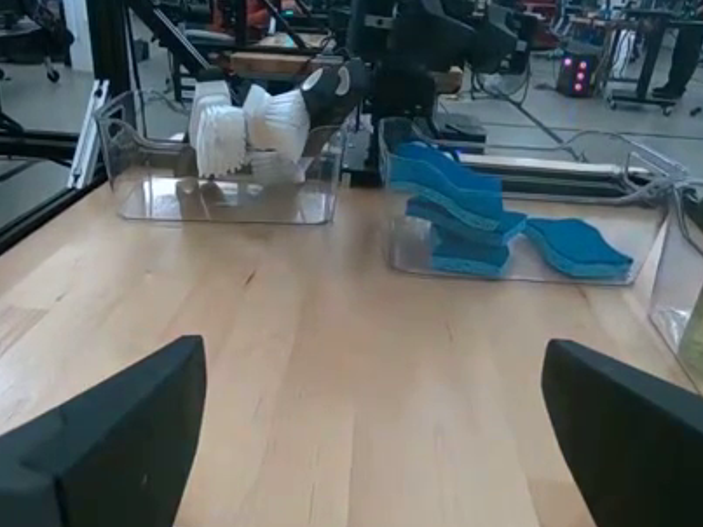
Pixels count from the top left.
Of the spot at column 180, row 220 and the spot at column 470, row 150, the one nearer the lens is the spot at column 180, row 220.
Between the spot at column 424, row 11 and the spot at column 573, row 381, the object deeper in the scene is the spot at column 424, row 11.
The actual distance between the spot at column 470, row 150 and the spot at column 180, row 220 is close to 39.5 cm.
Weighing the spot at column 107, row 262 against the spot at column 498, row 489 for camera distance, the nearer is the spot at column 498, row 489.
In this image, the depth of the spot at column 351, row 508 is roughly 25.2 cm.
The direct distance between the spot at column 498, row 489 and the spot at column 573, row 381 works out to 19.4 cm.
